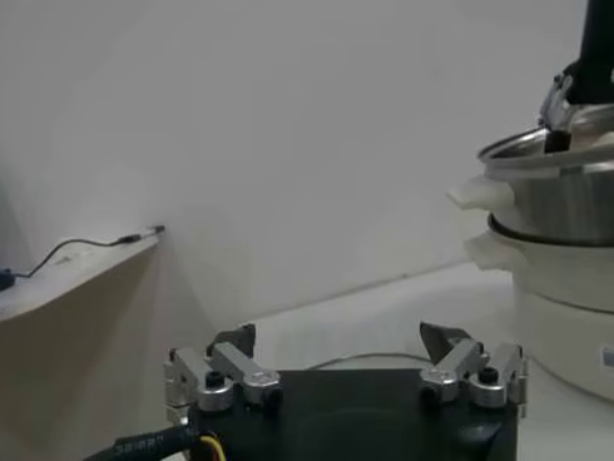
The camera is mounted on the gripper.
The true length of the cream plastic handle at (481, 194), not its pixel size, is 6.1 centimetres.
